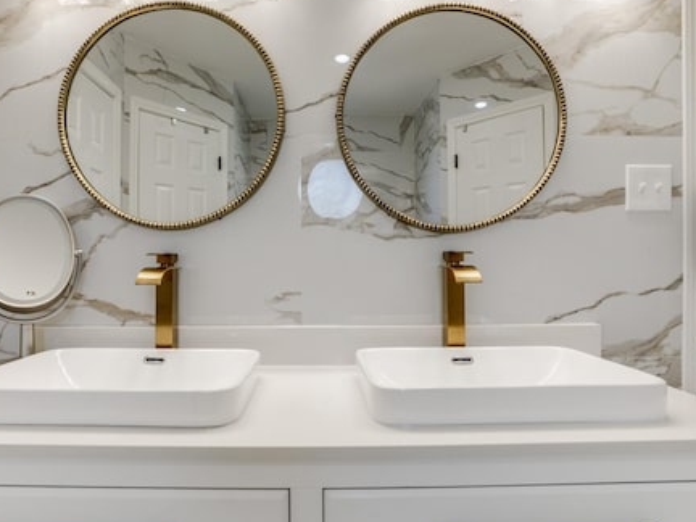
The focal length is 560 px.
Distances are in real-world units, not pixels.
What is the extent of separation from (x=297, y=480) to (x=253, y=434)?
4.1 inches

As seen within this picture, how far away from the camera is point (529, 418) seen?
3.13 feet

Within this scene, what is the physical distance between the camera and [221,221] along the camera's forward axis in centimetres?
142

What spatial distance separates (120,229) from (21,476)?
0.70 m

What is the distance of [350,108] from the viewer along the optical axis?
56.2 inches

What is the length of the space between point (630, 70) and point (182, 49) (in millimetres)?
1147

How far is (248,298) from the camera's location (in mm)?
1426

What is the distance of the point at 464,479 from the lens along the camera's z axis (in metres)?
0.89

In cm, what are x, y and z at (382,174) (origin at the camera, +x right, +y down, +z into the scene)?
(9, -22, 144)

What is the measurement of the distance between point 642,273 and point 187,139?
1.21 m

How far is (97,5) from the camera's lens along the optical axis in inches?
55.6

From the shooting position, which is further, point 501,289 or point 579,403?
point 501,289

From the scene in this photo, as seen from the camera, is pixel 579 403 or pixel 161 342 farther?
pixel 161 342

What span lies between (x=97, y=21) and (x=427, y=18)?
0.85 metres

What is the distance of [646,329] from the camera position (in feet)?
4.82

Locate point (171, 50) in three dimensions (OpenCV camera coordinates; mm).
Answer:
(-454, -540, 1417)

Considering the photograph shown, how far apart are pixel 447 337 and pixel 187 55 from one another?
97 cm

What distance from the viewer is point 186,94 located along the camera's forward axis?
1.42 meters

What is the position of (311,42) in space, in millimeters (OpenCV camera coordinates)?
(-95, -557, 1430)

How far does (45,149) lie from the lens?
140 centimetres

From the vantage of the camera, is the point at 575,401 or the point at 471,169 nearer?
the point at 575,401
